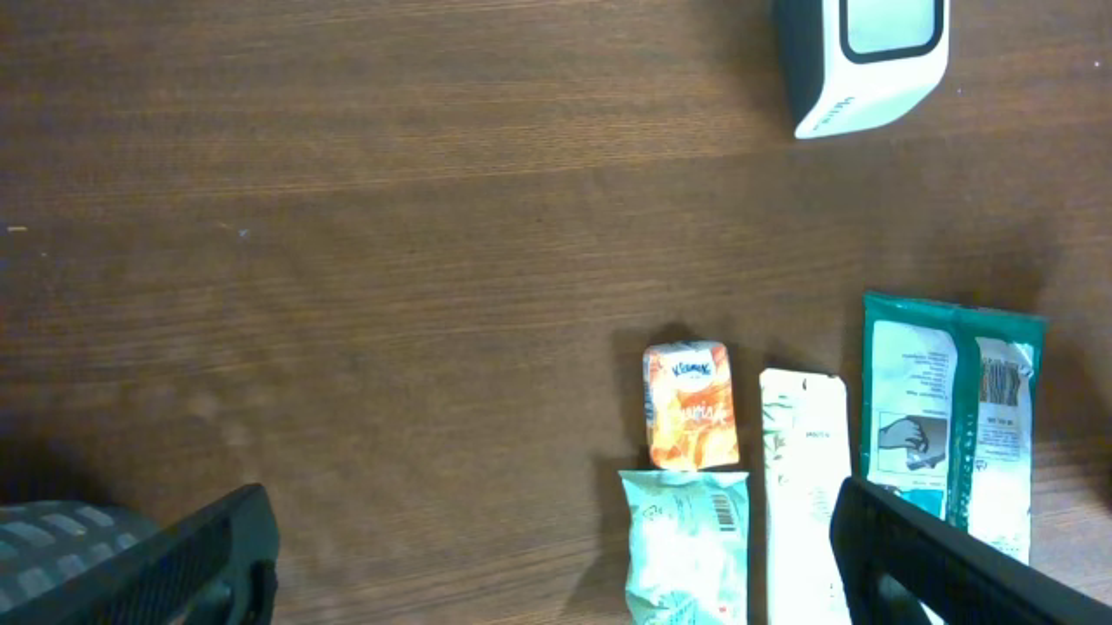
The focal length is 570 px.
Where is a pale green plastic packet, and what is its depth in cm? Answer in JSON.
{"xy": [688, 506], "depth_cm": 34.4}
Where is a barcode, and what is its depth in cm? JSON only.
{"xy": [998, 372], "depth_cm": 39.3}
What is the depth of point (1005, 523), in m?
0.385
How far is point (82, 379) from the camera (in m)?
0.331
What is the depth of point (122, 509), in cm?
32.4
